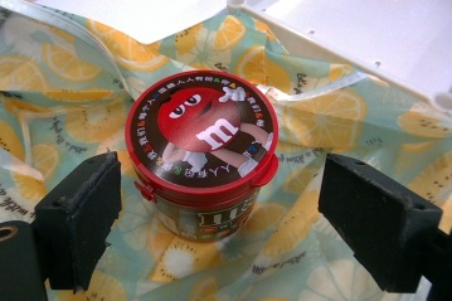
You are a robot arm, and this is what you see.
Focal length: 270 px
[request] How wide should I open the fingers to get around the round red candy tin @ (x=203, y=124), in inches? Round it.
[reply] Roughly 2 in.
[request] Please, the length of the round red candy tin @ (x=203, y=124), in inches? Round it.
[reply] 3 in or so.
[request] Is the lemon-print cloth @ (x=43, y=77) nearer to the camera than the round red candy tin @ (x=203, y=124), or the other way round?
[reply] That would be the round red candy tin.
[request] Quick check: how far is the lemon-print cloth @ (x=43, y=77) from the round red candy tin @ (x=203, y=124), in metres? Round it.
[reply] About 0.15 m, straight-line.
